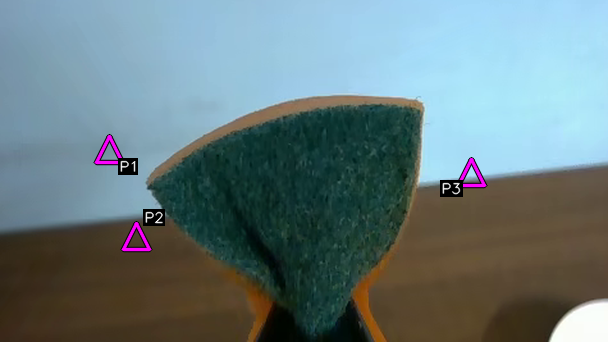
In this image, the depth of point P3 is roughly 0.596 m.
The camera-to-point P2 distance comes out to 0.553 m.
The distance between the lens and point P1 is 0.493 m.
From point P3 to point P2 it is 0.473 m.
